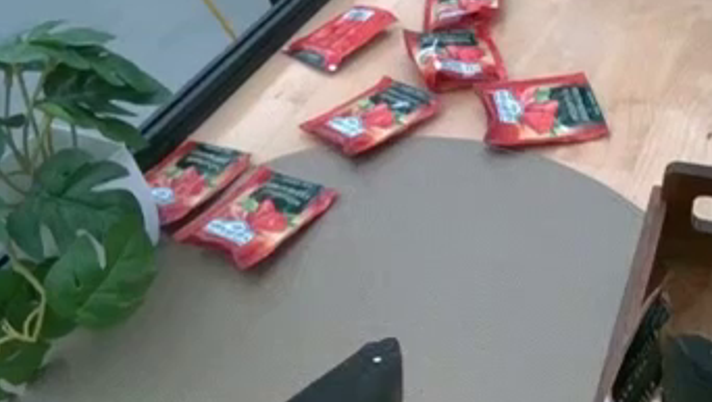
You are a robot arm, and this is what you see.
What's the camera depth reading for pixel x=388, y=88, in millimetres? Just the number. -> 472
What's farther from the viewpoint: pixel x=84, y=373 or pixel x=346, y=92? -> pixel x=346, y=92
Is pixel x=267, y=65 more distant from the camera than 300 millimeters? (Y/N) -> Y.
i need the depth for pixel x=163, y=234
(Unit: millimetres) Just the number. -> 426
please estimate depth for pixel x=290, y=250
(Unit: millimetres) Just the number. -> 388
